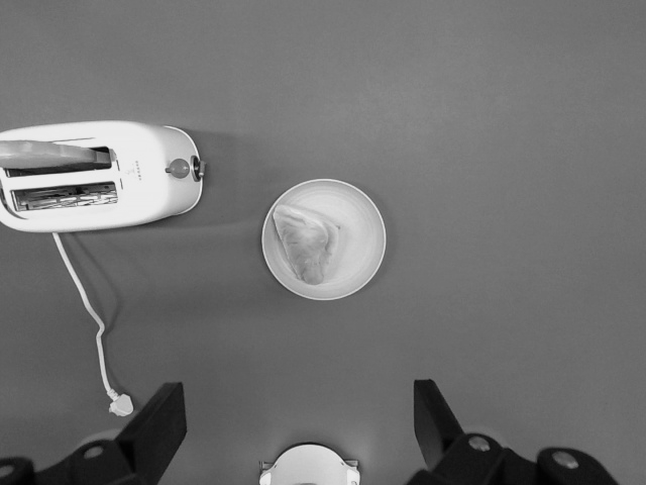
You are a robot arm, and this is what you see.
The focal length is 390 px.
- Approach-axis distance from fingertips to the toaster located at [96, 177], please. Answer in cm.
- Close to 32.5 cm.
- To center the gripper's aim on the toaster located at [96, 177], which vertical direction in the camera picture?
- Nudge it up.
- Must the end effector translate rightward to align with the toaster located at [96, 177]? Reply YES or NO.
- NO.
